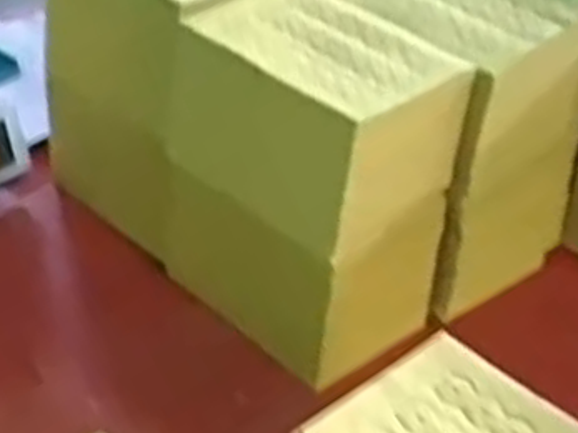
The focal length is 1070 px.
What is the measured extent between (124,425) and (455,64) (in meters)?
0.317

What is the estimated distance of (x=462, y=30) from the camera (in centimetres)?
70.5

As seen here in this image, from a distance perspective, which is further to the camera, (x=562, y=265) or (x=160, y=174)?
(x=562, y=265)

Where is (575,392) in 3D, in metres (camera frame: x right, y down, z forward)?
(0.213, 0.131, 0.818)

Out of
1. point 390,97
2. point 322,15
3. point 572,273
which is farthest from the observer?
point 572,273

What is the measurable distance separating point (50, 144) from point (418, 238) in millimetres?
324

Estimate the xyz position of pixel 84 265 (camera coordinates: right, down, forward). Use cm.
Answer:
(-15.9, 3.8, 82.0)

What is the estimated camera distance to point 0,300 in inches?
30.18

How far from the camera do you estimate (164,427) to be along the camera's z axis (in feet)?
2.303

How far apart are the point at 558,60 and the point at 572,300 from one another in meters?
0.200

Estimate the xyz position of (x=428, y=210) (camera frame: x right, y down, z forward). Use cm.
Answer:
(9.5, -0.4, 74.1)

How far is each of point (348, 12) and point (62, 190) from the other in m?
0.304

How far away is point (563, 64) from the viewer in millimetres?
734

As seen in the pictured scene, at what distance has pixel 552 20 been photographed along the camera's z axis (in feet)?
2.376

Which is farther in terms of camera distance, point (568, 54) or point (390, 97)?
point (568, 54)

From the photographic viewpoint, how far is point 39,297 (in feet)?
2.554

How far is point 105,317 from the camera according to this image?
0.772 metres

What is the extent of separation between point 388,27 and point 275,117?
0.349 ft

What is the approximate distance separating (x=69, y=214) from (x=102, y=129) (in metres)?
0.112

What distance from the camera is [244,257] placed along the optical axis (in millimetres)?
725

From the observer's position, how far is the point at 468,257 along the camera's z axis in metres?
0.845

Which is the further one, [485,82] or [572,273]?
[572,273]

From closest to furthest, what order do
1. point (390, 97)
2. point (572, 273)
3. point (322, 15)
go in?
point (390, 97)
point (322, 15)
point (572, 273)
